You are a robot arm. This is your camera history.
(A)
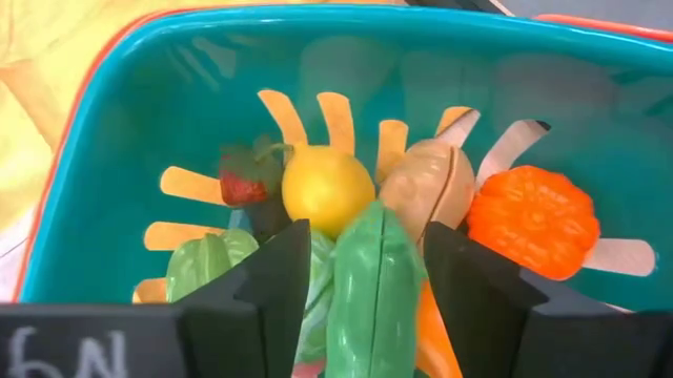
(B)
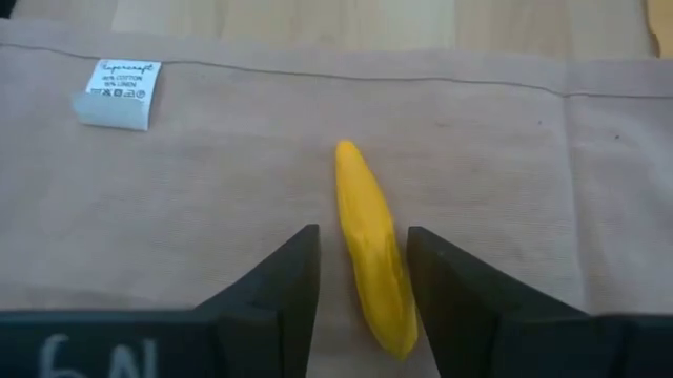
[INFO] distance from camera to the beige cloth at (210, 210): 4.5 inches
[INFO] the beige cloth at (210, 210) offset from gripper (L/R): 2.0 inches left
